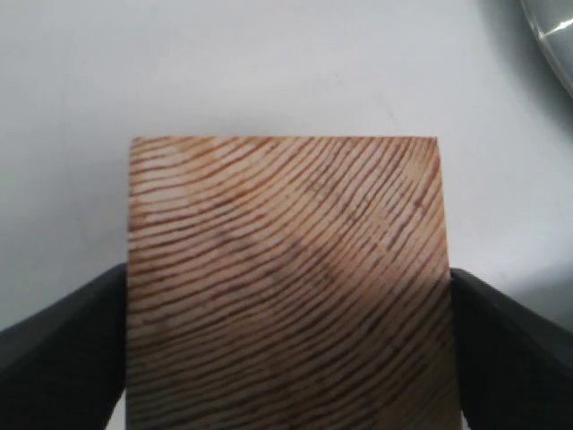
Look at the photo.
> Need depth of the spot at pixel <394, 348> from the camera. (Unit: inches) Leave out the unit.
3.9
> Find the real distance, not the image one, between the spot at pixel <553, 116> and the spot at pixel <461, 47>. (Unit: inches) Leave out the unit.
2.2
> How far off is the spot at pixel <201, 18> from whoever took this picture? (Unit: inches) Leave out the unit.
7.8
> what is distance between the spot at pixel <26, 209> and the spot at pixel <201, 18>
(Unit: inches) Leave out the unit.
4.3
> How far away from the viewer does the spot at pixel <461, 47> sit? (Unit: inches) Leave out the unit.
8.3
